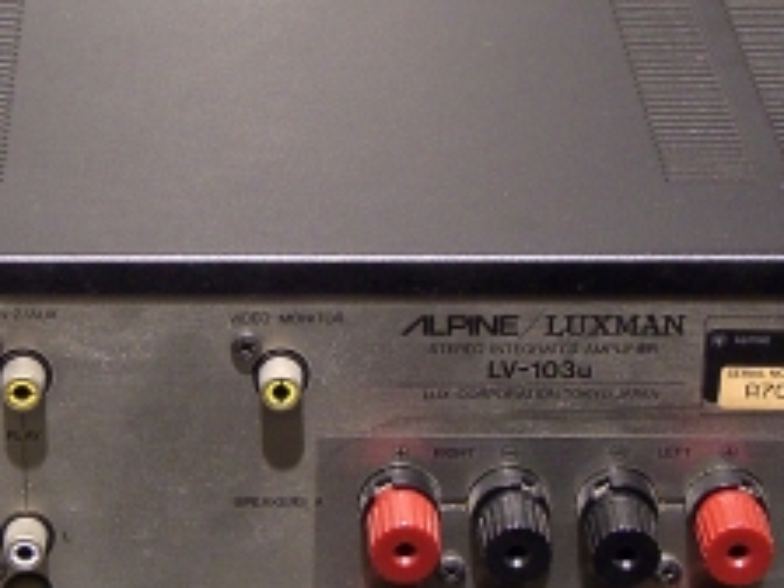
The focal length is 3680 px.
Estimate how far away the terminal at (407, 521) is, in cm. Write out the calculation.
Opposite edges: (402, 468), (402, 587)
Physical size ≈ 2.4 cm
Size in the image = 587 − 468 = 119 px
Depth = focal length × physical size ÷ size in the image = 3680 × 2.4 ÷ 119 = 74.2 cm
